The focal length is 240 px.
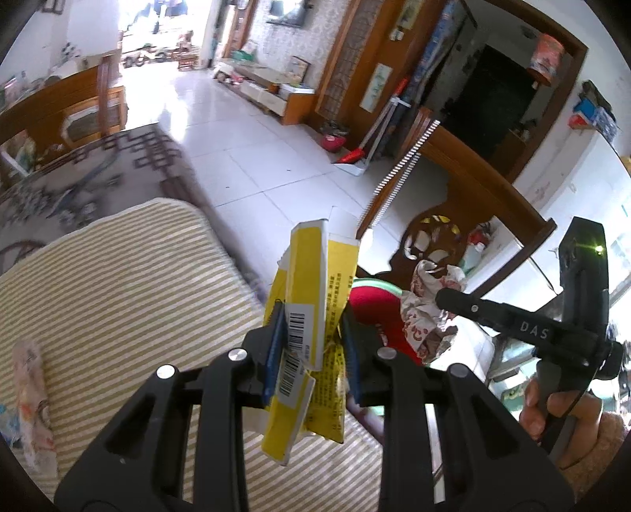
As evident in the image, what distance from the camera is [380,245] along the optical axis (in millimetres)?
1541

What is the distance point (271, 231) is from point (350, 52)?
183.8cm

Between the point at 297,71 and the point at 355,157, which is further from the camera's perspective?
the point at 297,71

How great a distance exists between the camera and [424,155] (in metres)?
0.472

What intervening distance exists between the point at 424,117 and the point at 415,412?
54.8 cm

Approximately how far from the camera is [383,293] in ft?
1.487

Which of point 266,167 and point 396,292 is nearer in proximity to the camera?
point 396,292

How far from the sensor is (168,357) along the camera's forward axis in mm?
202

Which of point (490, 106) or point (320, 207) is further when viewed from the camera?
point (490, 106)

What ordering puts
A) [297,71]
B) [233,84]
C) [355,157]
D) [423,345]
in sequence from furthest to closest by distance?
[233,84] → [297,71] → [355,157] → [423,345]

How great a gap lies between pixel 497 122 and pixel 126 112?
164.66 inches

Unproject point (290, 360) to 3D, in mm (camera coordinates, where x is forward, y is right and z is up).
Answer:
(103, -11, -52)

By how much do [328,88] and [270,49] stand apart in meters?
1.269

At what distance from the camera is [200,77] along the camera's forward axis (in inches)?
115.49

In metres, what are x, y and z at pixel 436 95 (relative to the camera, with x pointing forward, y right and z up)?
(2.295, 1.518, 1.880)

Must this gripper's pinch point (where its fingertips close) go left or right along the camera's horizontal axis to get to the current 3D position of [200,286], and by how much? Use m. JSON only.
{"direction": "left", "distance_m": 0.136}

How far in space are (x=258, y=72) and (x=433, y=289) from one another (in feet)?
10.260

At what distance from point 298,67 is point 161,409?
300.3 cm

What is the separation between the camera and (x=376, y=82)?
1741 millimetres

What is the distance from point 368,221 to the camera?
0.606 meters

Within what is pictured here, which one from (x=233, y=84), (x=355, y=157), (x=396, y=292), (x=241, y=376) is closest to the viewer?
(x=241, y=376)

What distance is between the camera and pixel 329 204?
64.72 inches

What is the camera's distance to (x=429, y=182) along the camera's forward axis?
2411 mm

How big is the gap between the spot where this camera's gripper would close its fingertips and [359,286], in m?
0.316

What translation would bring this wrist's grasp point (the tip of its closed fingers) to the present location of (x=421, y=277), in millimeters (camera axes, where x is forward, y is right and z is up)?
(66, 94, 8)

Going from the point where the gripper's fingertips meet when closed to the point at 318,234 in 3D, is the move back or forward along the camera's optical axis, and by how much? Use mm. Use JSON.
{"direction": "back", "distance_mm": 22}

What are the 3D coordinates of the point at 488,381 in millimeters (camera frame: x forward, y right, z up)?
(1050, 1092, -846)
